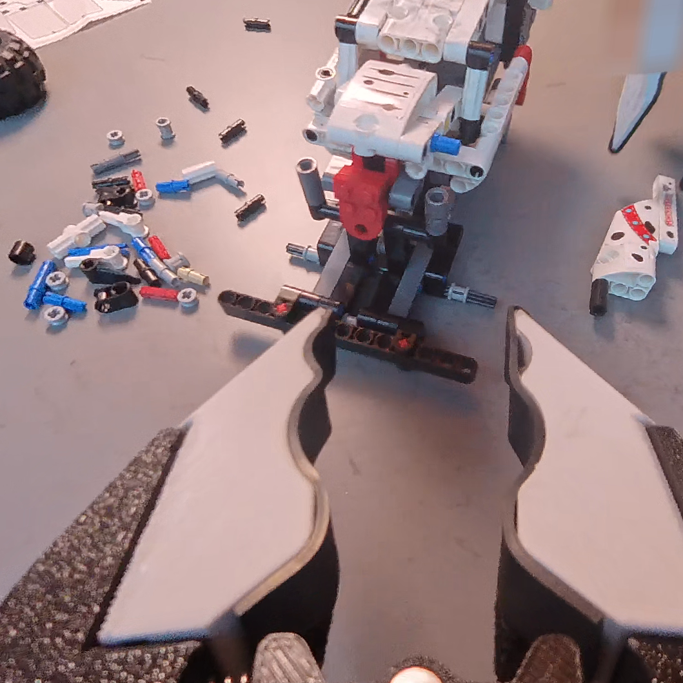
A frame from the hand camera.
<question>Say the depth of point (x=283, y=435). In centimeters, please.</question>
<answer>9.4 cm.</answer>
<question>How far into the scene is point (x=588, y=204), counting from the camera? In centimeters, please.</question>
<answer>24.2 cm.</answer>
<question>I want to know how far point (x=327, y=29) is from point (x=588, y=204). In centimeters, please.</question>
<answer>21.4 cm.</answer>
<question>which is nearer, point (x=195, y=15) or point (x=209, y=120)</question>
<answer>Point (x=209, y=120).</answer>
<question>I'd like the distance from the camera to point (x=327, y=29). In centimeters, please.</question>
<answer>35.4 cm.</answer>
